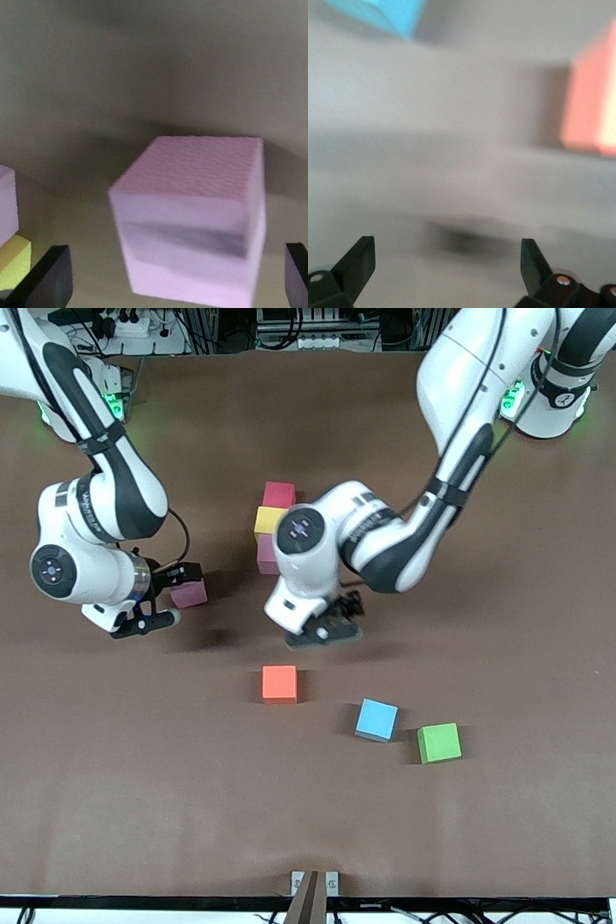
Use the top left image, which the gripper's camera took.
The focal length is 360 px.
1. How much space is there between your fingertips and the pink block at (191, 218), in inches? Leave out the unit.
0.9
